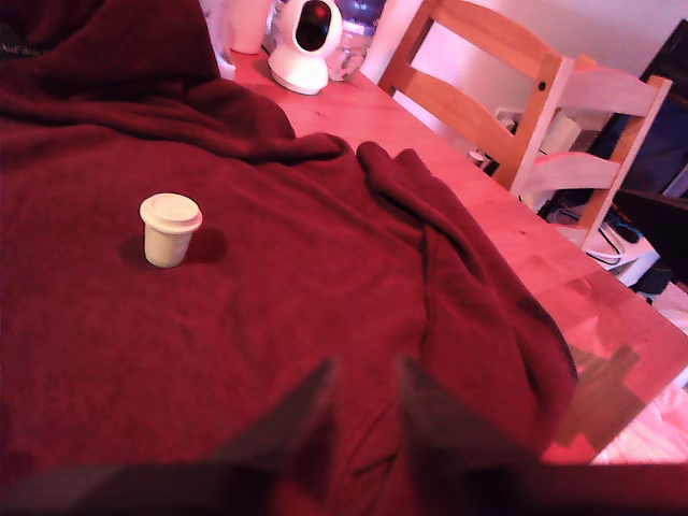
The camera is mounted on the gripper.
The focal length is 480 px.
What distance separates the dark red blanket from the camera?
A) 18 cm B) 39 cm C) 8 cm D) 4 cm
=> B)
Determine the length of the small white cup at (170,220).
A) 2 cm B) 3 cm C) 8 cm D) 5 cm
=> D)
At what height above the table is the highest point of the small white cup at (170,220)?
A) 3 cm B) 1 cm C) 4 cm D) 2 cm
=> C)
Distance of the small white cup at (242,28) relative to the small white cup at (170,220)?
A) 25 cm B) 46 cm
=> B)
